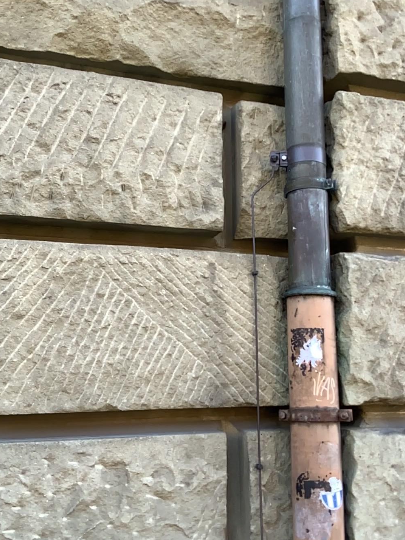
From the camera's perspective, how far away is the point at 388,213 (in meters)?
1.94

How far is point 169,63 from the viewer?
1987 millimetres

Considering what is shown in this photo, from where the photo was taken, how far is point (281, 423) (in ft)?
6.10

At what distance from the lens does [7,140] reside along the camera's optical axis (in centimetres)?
174

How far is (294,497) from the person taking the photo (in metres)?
1.80

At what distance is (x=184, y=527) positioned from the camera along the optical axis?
1.72 metres

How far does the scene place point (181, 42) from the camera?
78.5 inches

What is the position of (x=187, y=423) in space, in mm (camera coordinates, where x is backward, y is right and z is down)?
(-1804, -40, 423)

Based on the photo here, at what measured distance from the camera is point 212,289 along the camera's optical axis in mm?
1844

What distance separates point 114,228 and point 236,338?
0.48 m

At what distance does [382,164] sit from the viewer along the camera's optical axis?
76.9 inches

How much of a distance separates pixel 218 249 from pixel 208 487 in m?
0.68

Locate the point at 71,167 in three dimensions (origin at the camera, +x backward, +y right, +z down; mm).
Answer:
(-1773, -356, -280)

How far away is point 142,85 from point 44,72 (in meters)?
0.28

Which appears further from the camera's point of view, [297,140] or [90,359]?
[297,140]

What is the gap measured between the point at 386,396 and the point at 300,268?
438 mm

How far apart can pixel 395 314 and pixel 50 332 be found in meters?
0.97

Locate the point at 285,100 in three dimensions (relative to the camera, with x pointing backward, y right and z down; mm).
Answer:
(-1974, 257, -526)

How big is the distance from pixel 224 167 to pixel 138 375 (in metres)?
0.67
